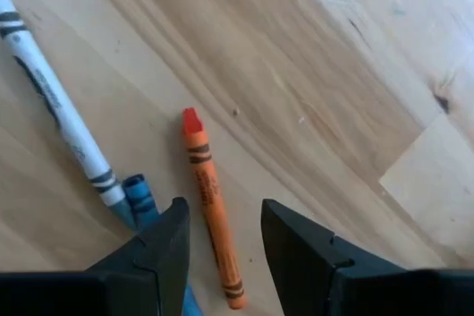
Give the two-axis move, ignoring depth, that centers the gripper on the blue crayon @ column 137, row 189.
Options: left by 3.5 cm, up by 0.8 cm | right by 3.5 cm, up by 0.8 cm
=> left by 3.5 cm, up by 0.8 cm
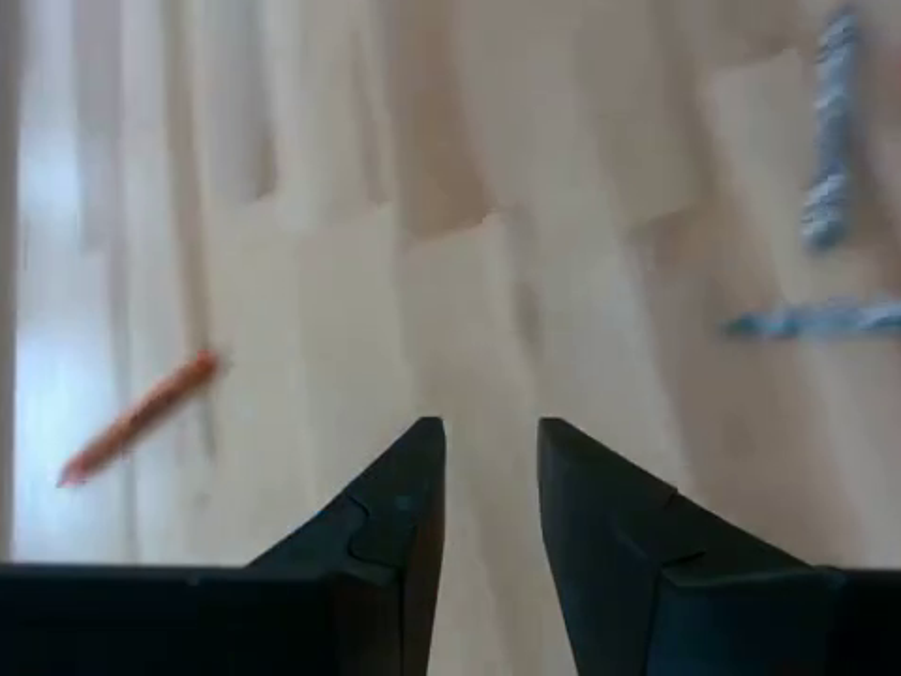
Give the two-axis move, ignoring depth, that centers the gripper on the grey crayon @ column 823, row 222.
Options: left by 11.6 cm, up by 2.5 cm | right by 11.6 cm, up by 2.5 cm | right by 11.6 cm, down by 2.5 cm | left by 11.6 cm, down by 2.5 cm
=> right by 11.6 cm, up by 2.5 cm
